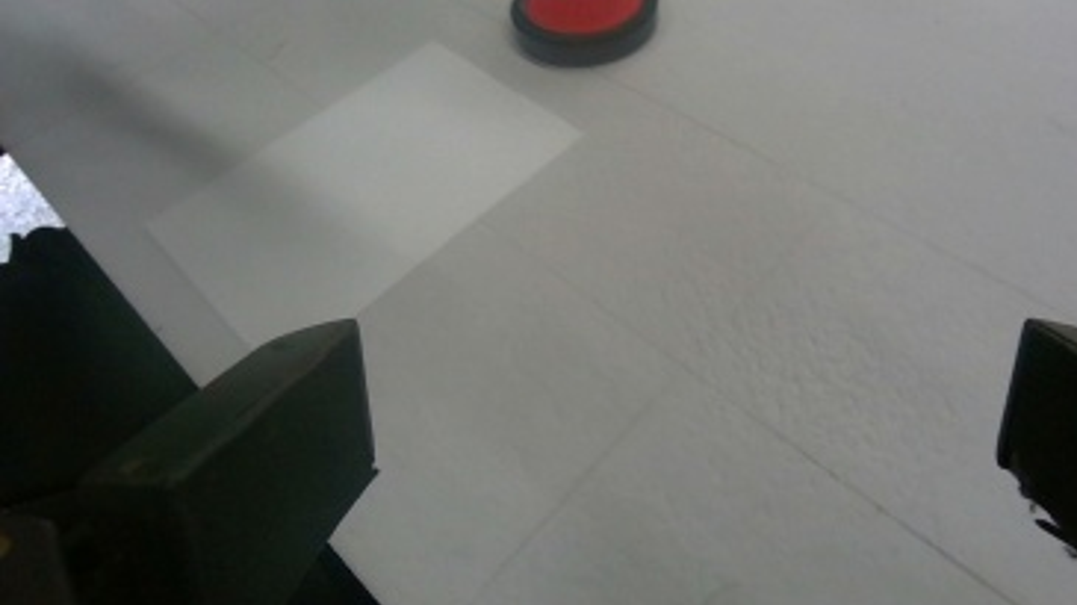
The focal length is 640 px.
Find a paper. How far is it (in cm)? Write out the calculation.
Location: (367, 190)
Edge pixels: (196, 302), (522, 94)
Size in the image = sqrt((522 - 196)^2 + (302 - 94)^2) = 387 px
True size ≈ 15.2 cm
Depth = focal length * true size / size in the image = 640 * 15.2 / 387 = 25.1 cm
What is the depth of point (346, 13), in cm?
32.6
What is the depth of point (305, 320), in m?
0.23
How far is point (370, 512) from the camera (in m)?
0.19
